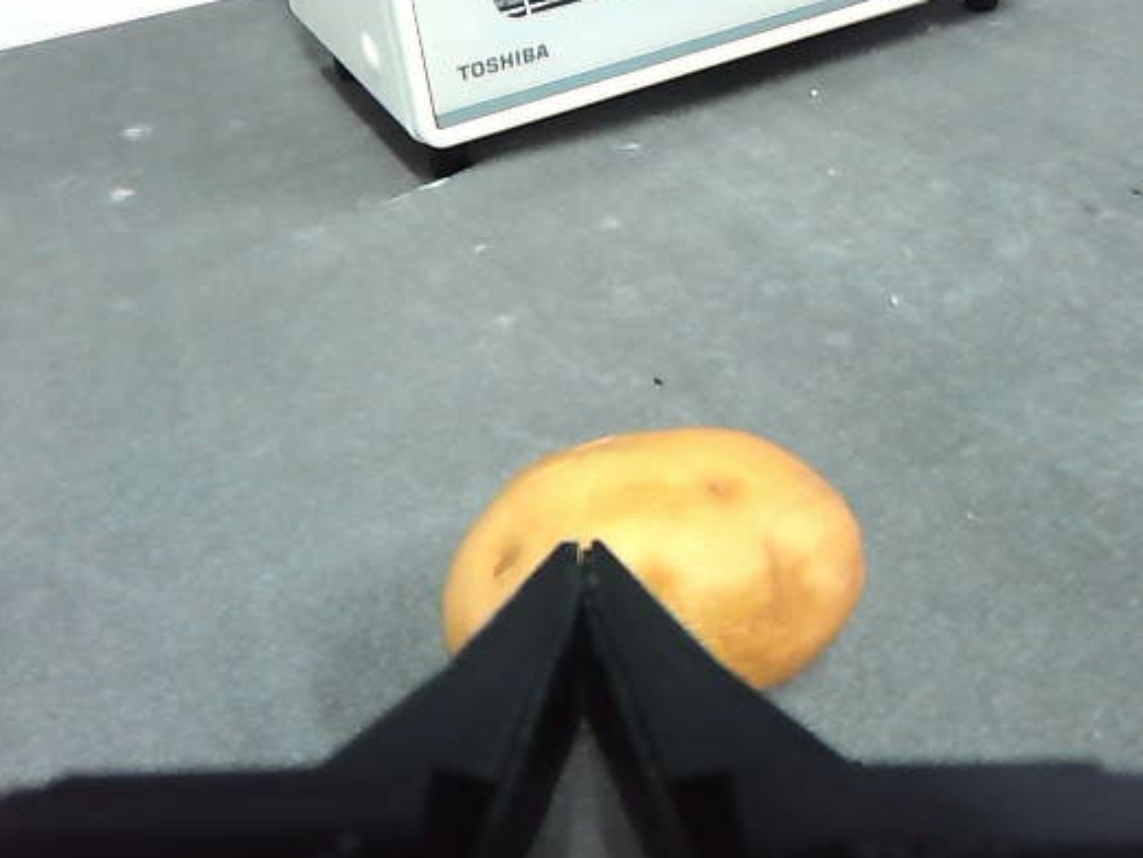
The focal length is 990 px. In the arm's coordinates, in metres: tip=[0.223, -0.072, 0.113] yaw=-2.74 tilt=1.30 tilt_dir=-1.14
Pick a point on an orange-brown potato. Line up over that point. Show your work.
Orange-brown potato: at (663, 545)
Where the gripper would land: below the image
Error right in the image ≈ 0.011 m
Error up in the image ≈ 0.054 m
Image right, in the arm's axes = (cos(yaw), sin(yaw)) = (cos(-2.74), sin(-2.74)) = (-0.920, -0.391)
Image up, in the arm's axes = (-sin(yaw), cos(yaw)) = (0.391, -0.920)
Move = error right × image right + error up × image up = 0.011 × (-0.920, -0.391) + 0.054 × (0.391, -0.920) = (0.011, -0.054) m
Goal = tip + move = (0.223, -0.072) + (0.011, -0.054) = (0.234, -0.126) m
Distance to move = √(0.011² + (-0.054)²) = 0.055 m
Lined up to begin with (within 0.02 m)? 0.055 ≥ 0.02, so no
